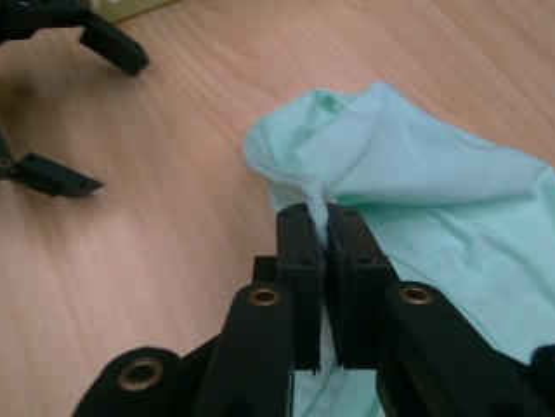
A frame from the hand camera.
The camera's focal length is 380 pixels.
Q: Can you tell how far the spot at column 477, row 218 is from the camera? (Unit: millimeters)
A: The spot at column 477, row 218 sits about 227mm away.
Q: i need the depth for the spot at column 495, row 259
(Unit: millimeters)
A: 218mm or so.
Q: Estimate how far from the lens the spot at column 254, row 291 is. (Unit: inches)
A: Somewhere near 2.8in.
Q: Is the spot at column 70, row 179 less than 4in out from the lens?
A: No.
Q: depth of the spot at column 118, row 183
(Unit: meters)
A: The camera is 0.231m from the spot at column 118, row 183.
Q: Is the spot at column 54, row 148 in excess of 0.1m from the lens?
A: Yes.
